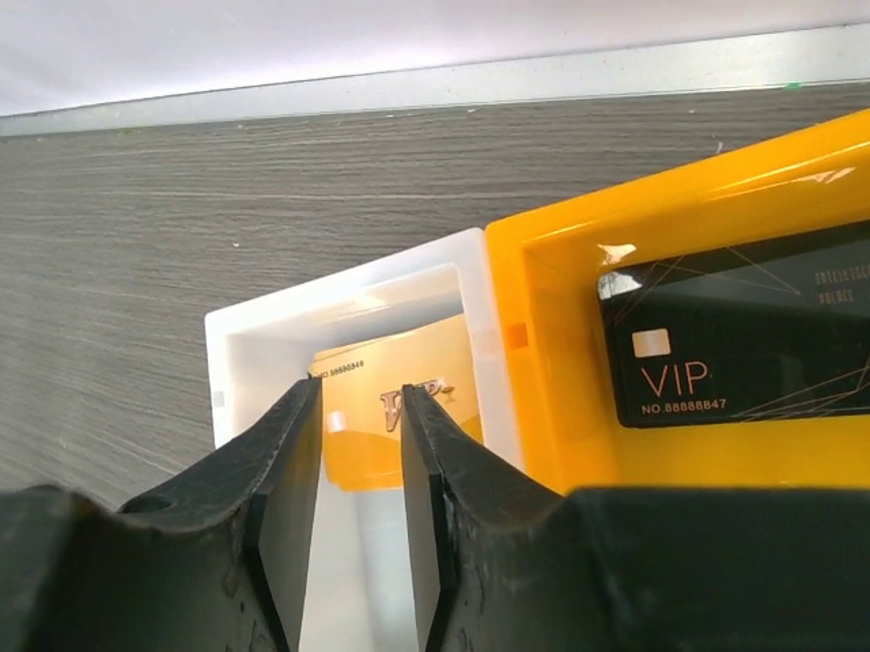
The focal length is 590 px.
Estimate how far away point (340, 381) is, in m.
0.254
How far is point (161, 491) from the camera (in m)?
0.079
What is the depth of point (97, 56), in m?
0.358
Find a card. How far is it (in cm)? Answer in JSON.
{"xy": [782, 326], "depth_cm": 17.5}
